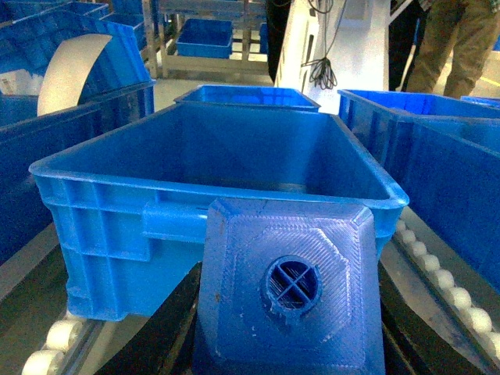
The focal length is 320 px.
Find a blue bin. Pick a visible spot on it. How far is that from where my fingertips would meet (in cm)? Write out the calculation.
Where the fingertips would meet: at (283, 266), depth ≈ 10.0 cm
Blue bin: at (129, 194), depth ≈ 25.3 cm
Forward = object depth - fingertip depth = 25.3 - 10.0 = 15.3 cm
Right of the fingertips ≈ -11.0 cm
Down from the fingertips ≈ -2.3 cm
Straight-line distance = √(forward² + right² + down²) = √(15.3² + (-11.0)² + (-2.3)²) = 19.0 cm
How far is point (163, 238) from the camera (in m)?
0.249
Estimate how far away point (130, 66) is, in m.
0.844
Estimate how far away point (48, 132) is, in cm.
45.6
